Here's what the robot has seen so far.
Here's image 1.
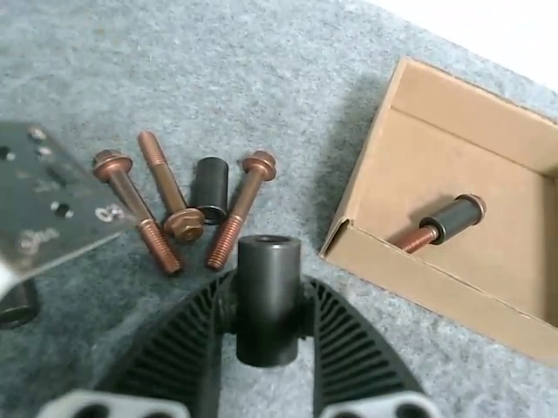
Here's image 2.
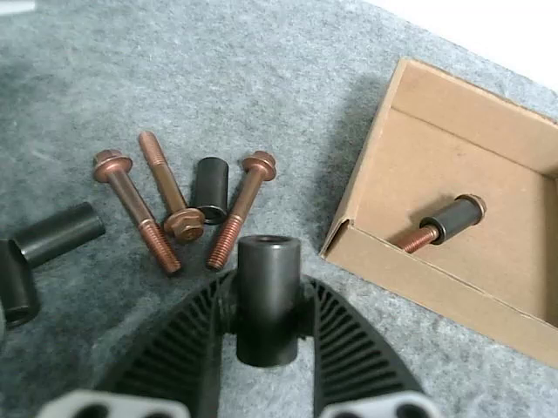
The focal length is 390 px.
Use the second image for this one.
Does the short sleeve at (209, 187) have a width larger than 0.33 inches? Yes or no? Yes
